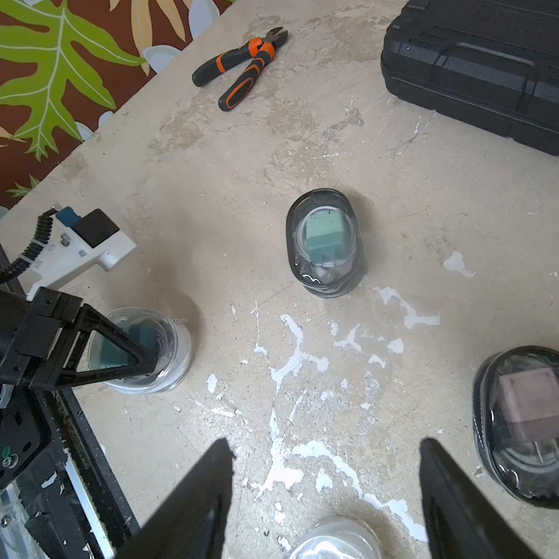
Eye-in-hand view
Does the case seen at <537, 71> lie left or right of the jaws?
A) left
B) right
B
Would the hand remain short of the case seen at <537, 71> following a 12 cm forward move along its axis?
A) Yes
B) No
A
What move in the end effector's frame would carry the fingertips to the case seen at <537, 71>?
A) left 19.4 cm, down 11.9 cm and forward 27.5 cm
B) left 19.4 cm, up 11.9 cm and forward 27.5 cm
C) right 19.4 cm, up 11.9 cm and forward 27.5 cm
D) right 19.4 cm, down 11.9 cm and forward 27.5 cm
C
